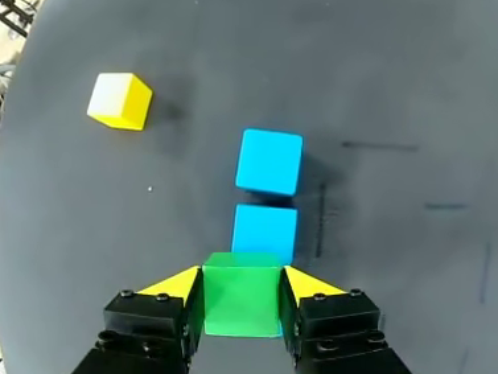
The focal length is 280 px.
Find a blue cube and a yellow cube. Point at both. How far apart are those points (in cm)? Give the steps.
Blue cube: at (271, 155), depth ≈ 13.9 cm
Yellow cube: at (120, 98), depth ≈ 15.7 cm
Difference across the image ≈ 9.8 cm
Depth difference = 15.7 - 13.9 = 1.8 cm
Total distance = √(difference across the image² + depth difference²) = √(9.8² + 1.8²) = 10.0 cm
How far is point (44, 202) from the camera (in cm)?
19.1
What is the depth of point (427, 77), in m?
0.161
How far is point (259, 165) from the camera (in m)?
0.139
